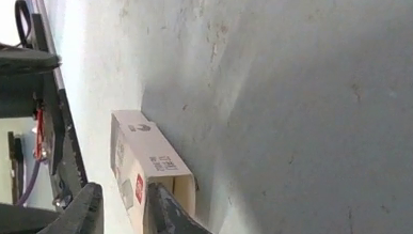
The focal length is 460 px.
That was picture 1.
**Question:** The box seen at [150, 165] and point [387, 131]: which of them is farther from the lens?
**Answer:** box seen at [150, 165]

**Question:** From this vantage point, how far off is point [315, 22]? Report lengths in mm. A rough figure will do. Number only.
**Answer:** 105

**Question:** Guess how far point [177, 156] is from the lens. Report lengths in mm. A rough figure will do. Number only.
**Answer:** 168

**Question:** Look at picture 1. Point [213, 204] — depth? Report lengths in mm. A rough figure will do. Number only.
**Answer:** 152

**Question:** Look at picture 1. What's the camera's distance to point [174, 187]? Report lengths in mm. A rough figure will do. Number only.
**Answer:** 156

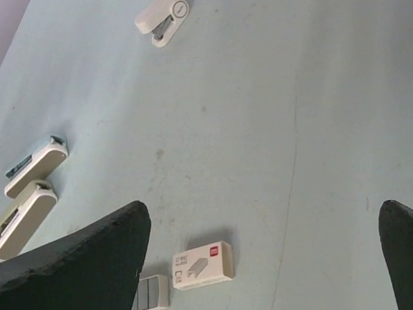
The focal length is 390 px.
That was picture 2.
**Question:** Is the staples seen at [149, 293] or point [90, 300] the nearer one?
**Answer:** point [90, 300]

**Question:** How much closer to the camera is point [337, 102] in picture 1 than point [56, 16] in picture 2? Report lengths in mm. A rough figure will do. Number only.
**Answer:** 641

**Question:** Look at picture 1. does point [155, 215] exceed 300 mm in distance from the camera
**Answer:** No

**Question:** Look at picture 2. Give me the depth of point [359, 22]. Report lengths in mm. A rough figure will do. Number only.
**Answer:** 347

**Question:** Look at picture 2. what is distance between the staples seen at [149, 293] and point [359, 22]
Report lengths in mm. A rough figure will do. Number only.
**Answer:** 317

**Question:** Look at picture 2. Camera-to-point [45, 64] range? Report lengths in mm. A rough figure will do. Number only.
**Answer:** 696

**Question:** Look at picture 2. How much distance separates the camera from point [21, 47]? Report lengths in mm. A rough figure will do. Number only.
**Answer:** 781

